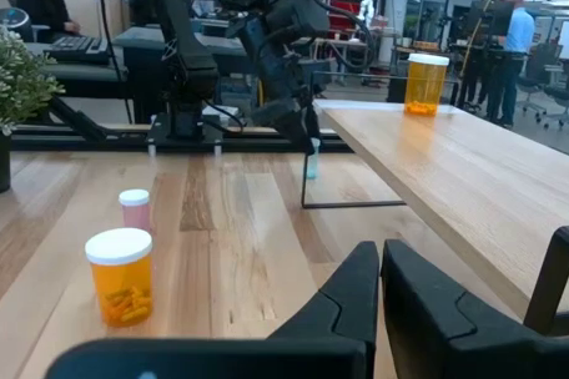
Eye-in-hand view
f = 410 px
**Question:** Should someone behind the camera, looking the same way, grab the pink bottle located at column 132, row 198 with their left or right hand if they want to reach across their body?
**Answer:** Right.

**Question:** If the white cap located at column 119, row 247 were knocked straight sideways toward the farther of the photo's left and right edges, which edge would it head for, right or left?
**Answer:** Right.

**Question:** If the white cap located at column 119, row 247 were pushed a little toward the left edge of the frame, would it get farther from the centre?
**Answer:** Yes.

